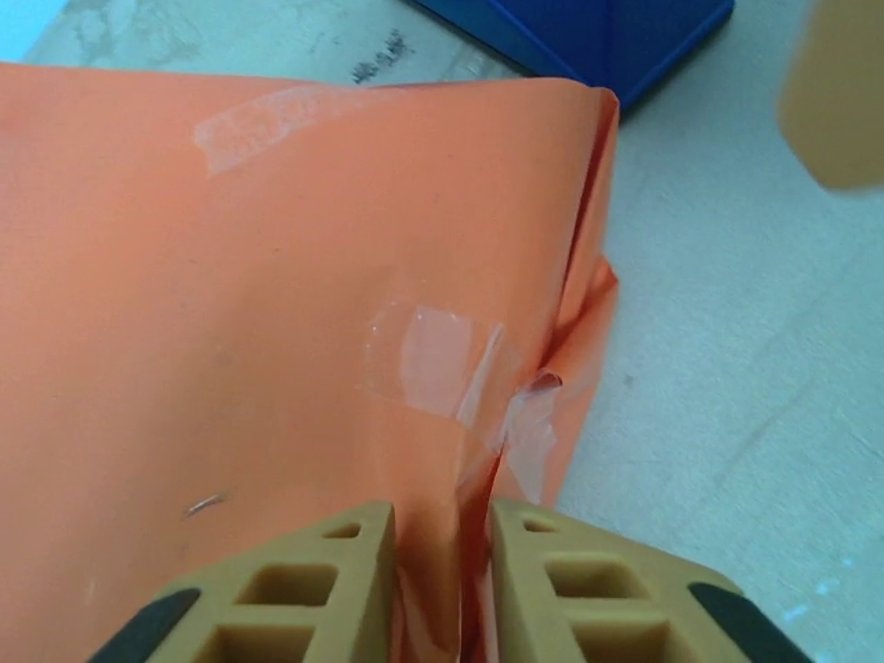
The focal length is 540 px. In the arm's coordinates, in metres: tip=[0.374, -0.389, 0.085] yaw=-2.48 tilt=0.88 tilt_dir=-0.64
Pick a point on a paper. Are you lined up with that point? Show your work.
Paper: pixel (207, 346)
Going straight down, the gripper lands at: (441, 524)
Offset right in the picture ~ -0.048 m
Offset up in the picture ~ 0.035 m
Picture right, in the arm's axes = (cos(yaw), sin(yaw)) = (cos(-2.48), sin(-2.48)) = (-0.789, -0.614)
Picture up, in the arm's axes = (-sin(yaw), cos(yaw)) = (0.614, -0.789)
Move = offset right * picture right + offset up * picture up = -0.048 * (-0.789, -0.614) + 0.035 * (0.614, -0.789) = (0.059, 0.002) m
Target = tip + move = (0.374, -0.389) + (0.059, 0.002) = (0.433, -0.387) m
Length of the move = sqrt(0.059**2 + 0.002**2) = 0.059 m
Lined up (within 0.02 m)? 0.059 >= 0.02, so no
